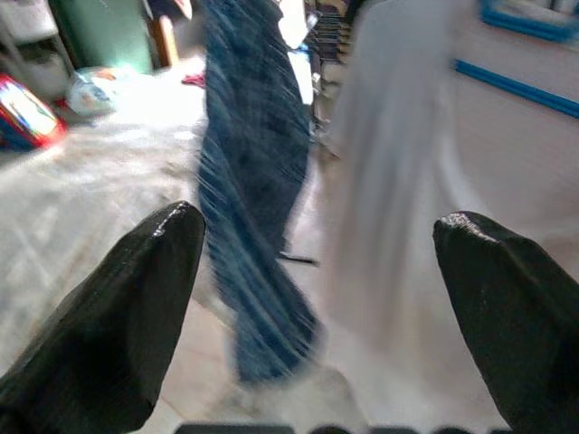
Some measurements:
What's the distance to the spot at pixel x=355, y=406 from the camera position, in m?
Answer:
0.766 m.
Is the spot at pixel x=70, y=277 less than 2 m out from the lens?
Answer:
Yep.
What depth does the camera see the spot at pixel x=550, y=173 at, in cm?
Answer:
27.4 cm.
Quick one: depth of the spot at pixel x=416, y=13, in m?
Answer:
0.346 m.
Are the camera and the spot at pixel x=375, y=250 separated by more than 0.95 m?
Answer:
Nope.
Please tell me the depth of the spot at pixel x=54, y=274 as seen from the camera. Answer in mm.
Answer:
1036 mm.
